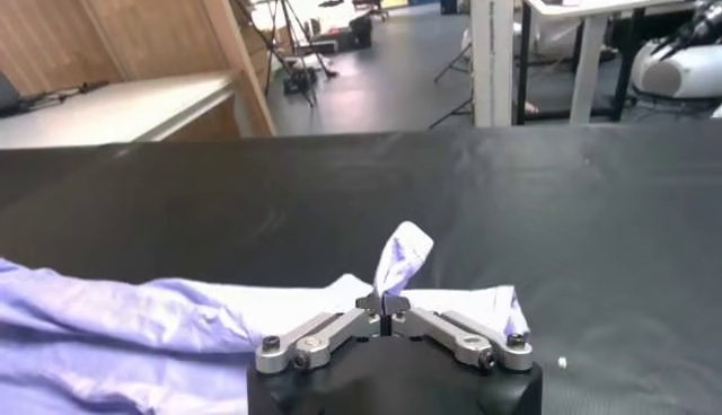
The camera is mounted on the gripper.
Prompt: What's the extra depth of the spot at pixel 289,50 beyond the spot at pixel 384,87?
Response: 0.86 m

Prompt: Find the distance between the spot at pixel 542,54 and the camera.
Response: 3.17 m

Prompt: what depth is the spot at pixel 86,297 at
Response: 0.34 m

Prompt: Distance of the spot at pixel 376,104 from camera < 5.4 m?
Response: yes

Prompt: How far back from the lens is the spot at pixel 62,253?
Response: 0.49 m

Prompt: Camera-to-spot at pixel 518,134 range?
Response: 0.53 m

